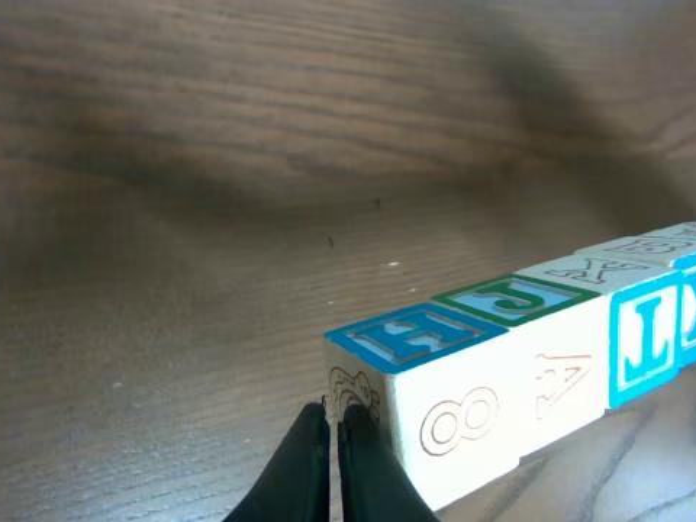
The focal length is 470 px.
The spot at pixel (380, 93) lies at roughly 0.283 meters from the camera.
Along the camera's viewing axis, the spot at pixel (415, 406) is 0.084 meters out.
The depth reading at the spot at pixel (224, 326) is 0.209 meters.
